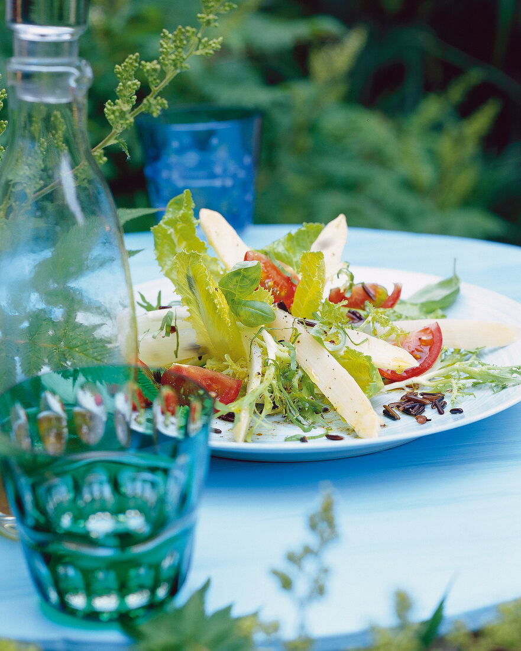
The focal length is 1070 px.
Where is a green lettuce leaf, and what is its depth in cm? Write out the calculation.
Pixel: (206, 306)
Opposite edges: (180, 253), (234, 359)
Apparent size = √((234 − 180)² + (359 − 253)²) = 119 px
Physical size ≈ 7.5 cm
Depth = focal length × physical size ÷ apparent size = 1070 × 7.5 ÷ 119 = 67.4 cm
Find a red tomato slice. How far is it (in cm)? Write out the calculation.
Pixel: (204, 381)
Opposite edges: (165, 370), (239, 390)
Apparent size = √((239 − 165)² + (390 − 370)²) = 77 px
Physical size ≈ 4.7 cm
Depth = focal length × physical size ÷ apparent size = 1070 × 4.7 ÷ 77 = 65.3 cm
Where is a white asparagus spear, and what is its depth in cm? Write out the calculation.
Pixel: (329, 377)
Opposite edges: (275, 311), (377, 435)
Apparent size = √((377 − 275)² + (435 − 311)²) = 161 px
Physical size ≈ 9.7 cm
Depth = focal length × physical size ÷ apparent size = 1070 × 9.7 ÷ 161 = 64.5 cm
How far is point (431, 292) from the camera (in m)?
0.853
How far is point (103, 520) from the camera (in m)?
0.490
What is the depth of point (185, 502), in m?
0.499
